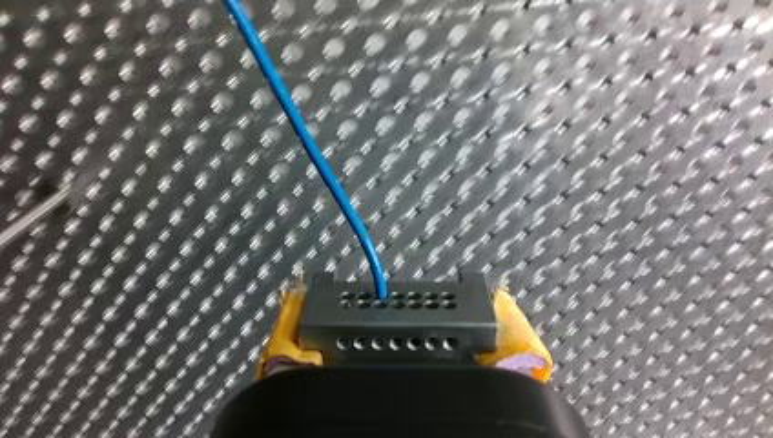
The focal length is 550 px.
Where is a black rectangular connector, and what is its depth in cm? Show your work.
Location: (431, 325)
Endpoints: (299, 320), (494, 317)
Size in pixels = sqrt((494 - 299)**2 + (320 - 317)**2) = 195 px
Real size ~ 4.1 cm
Distance = focal length * real size / size in pixels = 550 * 4.1 / 195 = 11.6 cm
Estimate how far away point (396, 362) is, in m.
0.115
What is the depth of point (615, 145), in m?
0.288
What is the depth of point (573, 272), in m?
0.324
